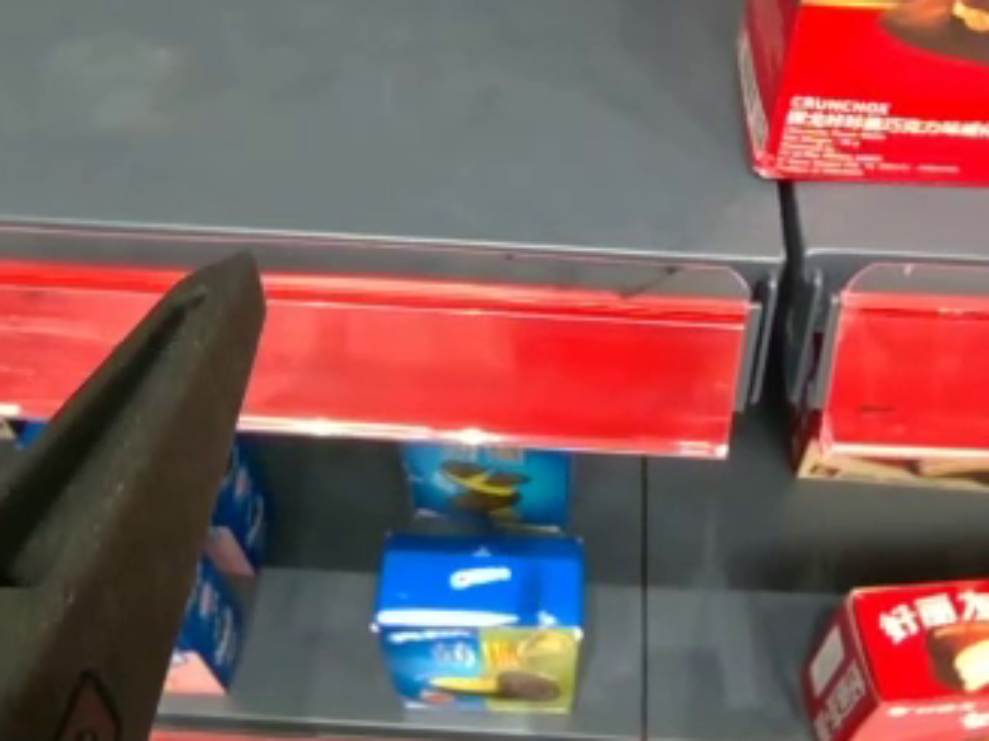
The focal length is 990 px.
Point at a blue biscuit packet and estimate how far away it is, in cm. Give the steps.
Position in the image: (479, 597)
Edges: (376, 621), (581, 625)
Span in the image = √((581 - 376)² + (625 - 621)²) = 205 px
Real span ≈ 9.6 cm
Depth = focal length × real span / span in the image = 990 × 9.6 / 205 = 46.4 cm
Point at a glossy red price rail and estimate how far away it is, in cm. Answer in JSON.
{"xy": [554, 367], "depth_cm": 22.5}
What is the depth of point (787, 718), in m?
0.550
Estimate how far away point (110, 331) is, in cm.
22.3
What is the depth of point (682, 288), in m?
0.218
